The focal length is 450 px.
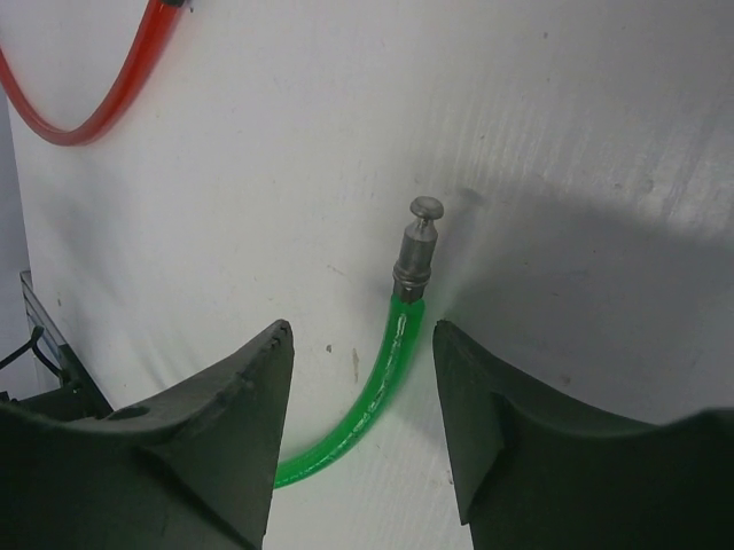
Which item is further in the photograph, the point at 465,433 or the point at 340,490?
the point at 340,490

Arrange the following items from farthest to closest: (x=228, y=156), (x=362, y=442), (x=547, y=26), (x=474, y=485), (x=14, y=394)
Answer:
(x=14, y=394) → (x=228, y=156) → (x=362, y=442) → (x=547, y=26) → (x=474, y=485)

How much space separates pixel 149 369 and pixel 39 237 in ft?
1.080

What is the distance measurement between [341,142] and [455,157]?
5.1 cm

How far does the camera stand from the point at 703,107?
95 mm

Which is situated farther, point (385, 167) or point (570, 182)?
point (385, 167)

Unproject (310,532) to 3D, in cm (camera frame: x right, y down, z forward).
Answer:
(-3.1, 13.5, 23.5)

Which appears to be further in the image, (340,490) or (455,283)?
(340,490)

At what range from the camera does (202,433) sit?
0.220 ft

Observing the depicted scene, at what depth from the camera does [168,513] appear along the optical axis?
2.41 inches

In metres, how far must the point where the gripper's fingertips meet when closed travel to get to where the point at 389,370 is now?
0.025

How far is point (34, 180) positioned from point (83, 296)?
17.2 cm

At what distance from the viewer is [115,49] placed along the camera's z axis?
0.297m

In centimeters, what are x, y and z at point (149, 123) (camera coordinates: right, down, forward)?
(-13.9, -9.8, 28.0)

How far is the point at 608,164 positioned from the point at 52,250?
59.1 centimetres

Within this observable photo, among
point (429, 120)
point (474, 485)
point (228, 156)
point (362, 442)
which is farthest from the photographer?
point (228, 156)

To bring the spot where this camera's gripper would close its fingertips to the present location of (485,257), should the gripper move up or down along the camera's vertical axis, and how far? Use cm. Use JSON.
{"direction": "up", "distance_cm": 2.4}

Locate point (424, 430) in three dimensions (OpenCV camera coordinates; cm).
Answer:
(2.1, 5.7, 16.7)

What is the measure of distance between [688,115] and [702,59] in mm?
11

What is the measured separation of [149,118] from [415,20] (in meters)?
0.208

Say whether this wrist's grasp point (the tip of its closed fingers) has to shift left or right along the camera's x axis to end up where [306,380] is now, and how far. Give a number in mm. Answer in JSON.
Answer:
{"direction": "left", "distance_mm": 28}

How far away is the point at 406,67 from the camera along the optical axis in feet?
0.473

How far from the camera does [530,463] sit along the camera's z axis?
0.061 metres

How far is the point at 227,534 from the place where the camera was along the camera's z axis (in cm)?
8.1

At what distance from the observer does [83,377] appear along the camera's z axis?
0.500 m

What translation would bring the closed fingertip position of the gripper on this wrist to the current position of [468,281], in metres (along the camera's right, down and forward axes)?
(0.033, -0.017, -0.006)

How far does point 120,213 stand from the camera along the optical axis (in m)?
0.341
